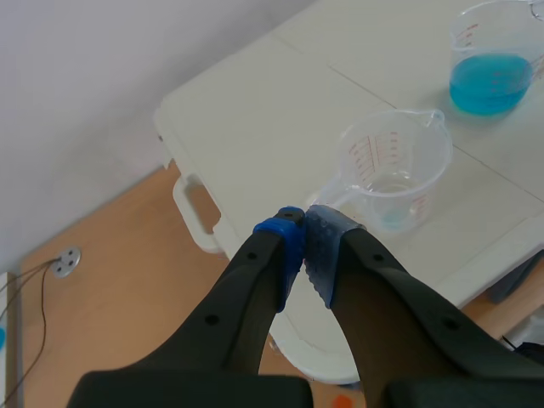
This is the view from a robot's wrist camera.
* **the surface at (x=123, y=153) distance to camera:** 0.768 m.
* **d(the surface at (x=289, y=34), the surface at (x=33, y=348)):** 0.762 m.
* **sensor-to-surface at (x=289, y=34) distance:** 0.581 m.
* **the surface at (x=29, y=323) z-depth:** 0.680 m.
